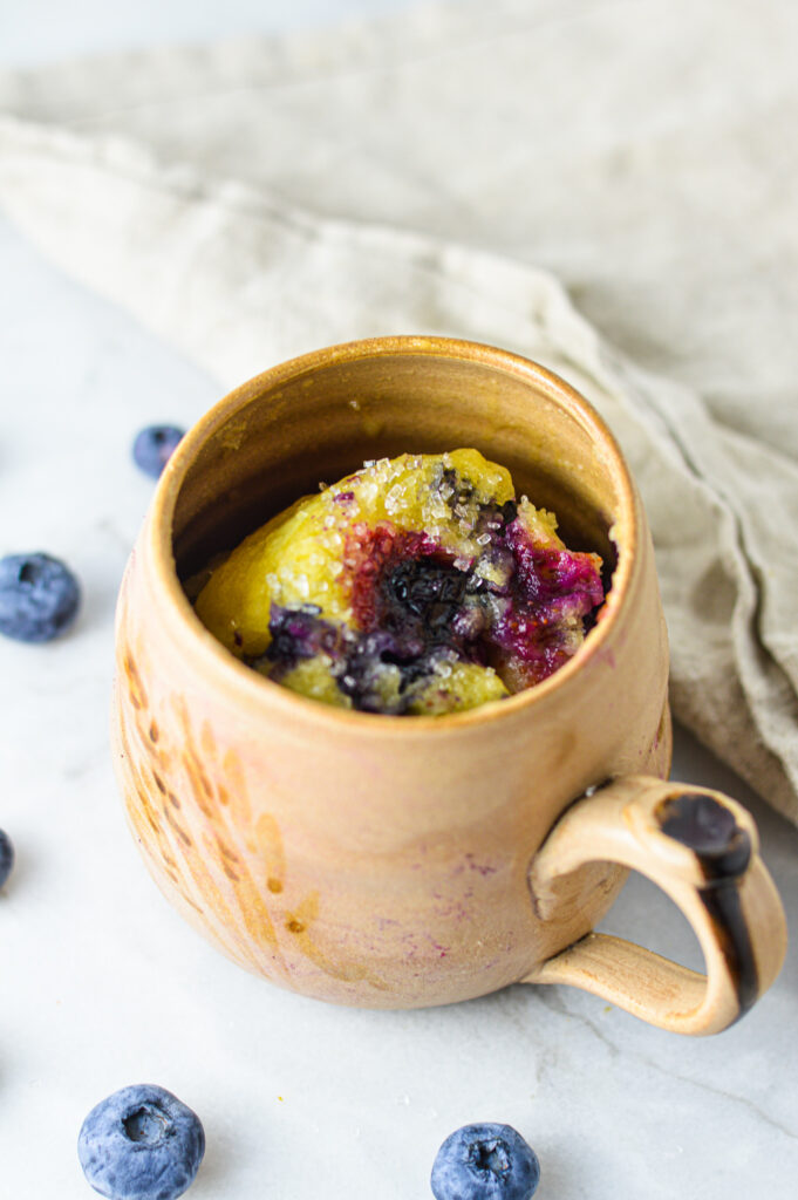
[request] Can you tell how far the mug handle is from the camera (cm)?
[reply] Approximately 27.1 cm
[request] Say whether the mug rim sits closer to the lens than the spot at pixel [694, 471] does.
[reply] Yes
[request] What's the distance from my viewpoint to the blueberry mug cake (cm)?
[reply] Approximately 31.6 cm
[request] Who is nearer to the camera, the spot at pixel [14, 886] or the tan glazed mug at pixel [449, 789]?
[reply] The tan glazed mug at pixel [449, 789]
[request] the camera and the spot at pixel [93, 919] more than 20 cm apart?
[reply] Yes
[request] depth of the spot at pixel [429, 781]
Report lengths in cm.
[reply] Approximately 28.0 cm
[request] If I drew a straight line from the spot at pixel [93, 919] to the mug handle at pixel [691, 879], how long would it be (cm)?
[reply] Approximately 14.7 cm
